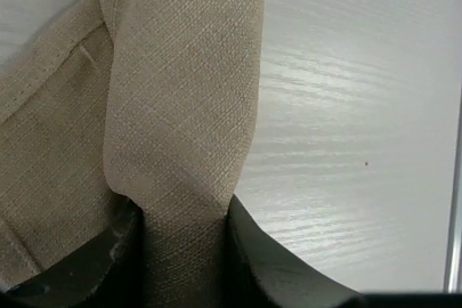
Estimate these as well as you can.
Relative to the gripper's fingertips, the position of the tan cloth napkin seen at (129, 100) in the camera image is higher.
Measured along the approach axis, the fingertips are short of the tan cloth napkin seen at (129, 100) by 0.6 centimeters.
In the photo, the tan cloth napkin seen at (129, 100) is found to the left of the gripper.
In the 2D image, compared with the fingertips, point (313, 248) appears lower.
